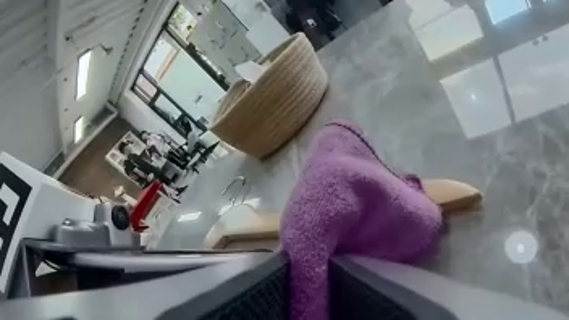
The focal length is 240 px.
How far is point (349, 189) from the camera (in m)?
0.10
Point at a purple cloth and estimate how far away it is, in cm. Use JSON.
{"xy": [346, 207], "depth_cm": 10.0}
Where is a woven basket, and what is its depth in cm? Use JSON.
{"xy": [261, 115], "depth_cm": 31.5}
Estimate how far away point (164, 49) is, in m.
4.11
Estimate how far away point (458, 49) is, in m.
0.23
